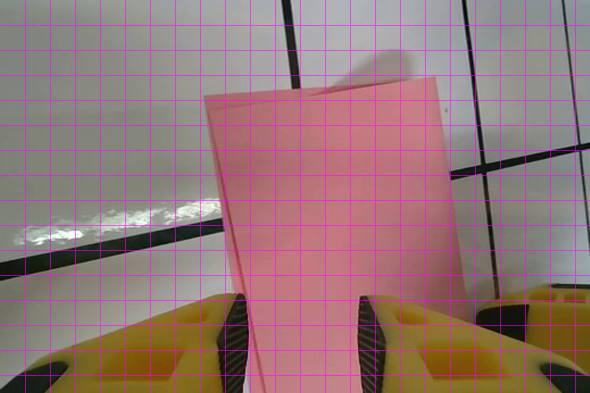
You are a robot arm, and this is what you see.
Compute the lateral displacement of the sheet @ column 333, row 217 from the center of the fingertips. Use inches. 0.4 inches right
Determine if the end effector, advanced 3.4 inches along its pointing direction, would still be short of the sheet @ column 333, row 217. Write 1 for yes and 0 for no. 0
